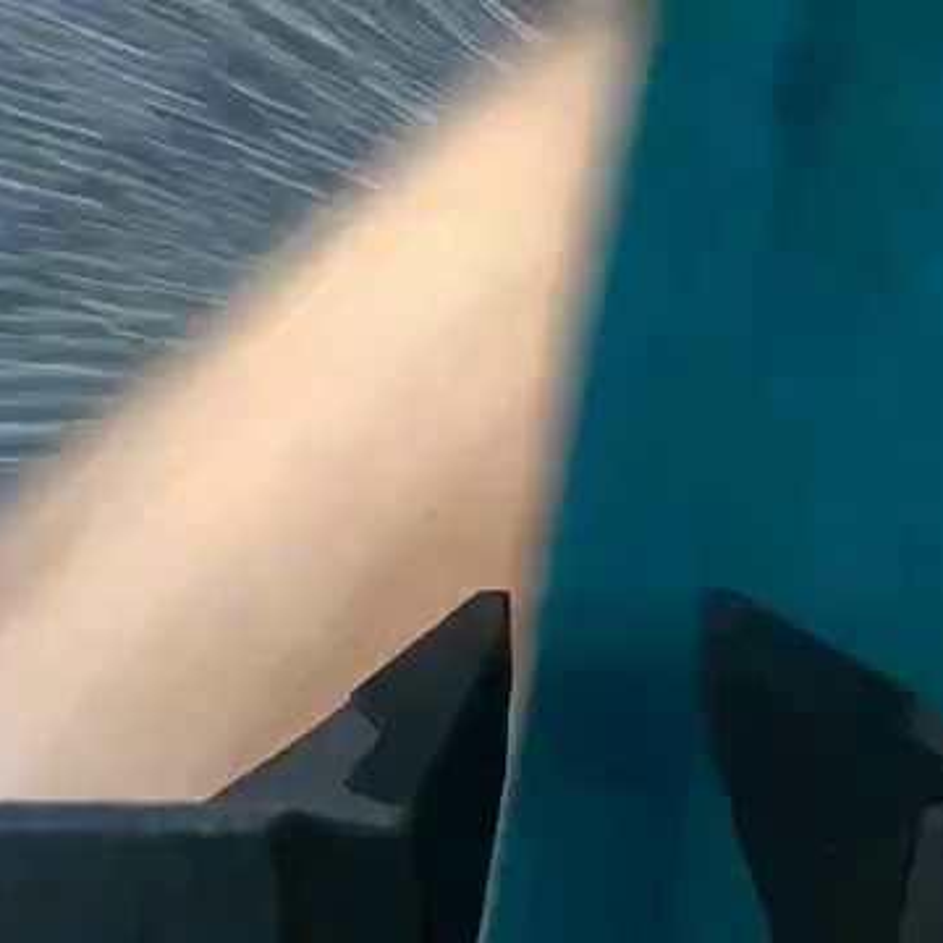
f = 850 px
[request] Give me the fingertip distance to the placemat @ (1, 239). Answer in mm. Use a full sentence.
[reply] The gap from the gripper tips to the placemat @ (1, 239) is around 100 mm.
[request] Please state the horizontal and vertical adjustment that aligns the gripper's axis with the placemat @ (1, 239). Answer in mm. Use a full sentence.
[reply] Aligning the claw with the placemat @ (1, 239) in the gripper's own frame takes 84 mm left and 47 mm up.
